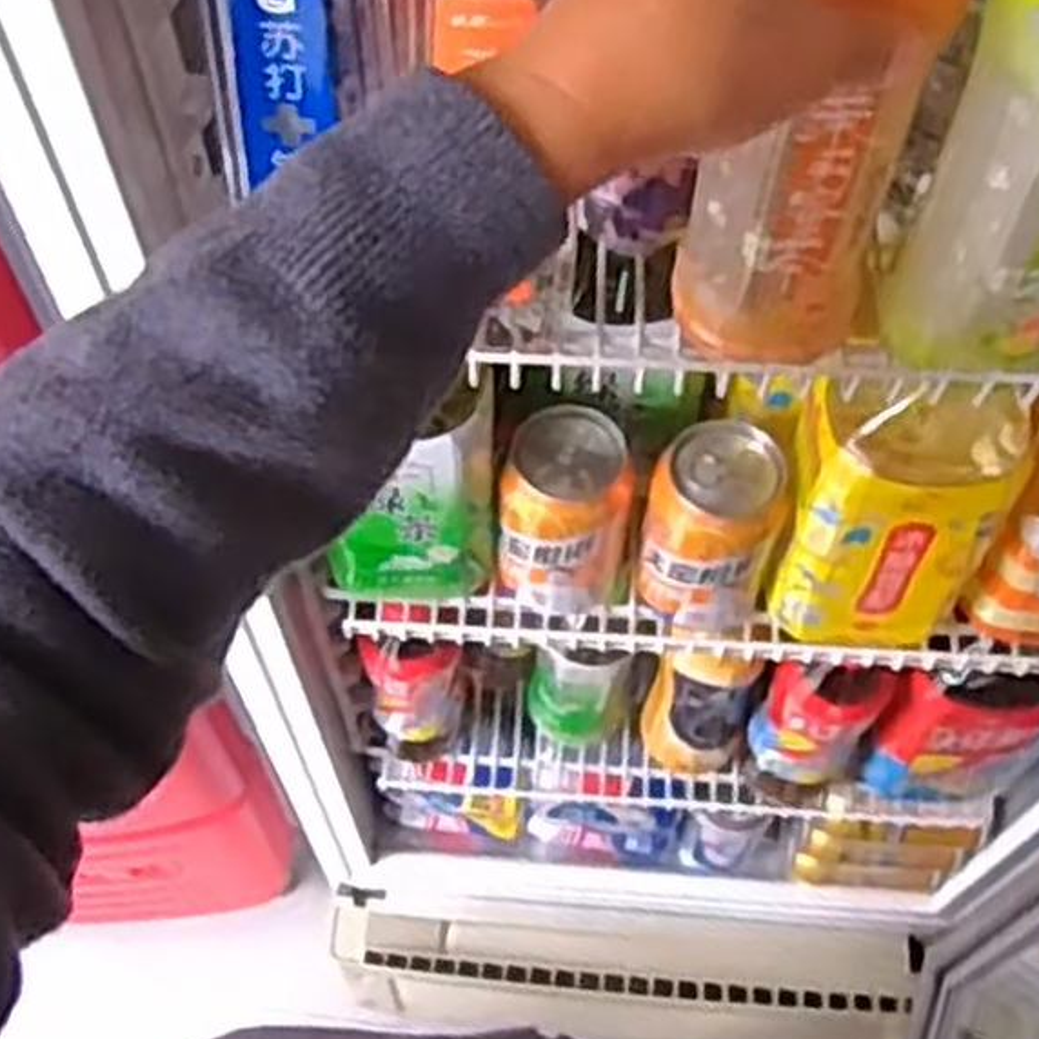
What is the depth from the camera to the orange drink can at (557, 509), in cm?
68.6
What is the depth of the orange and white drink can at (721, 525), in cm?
67.7
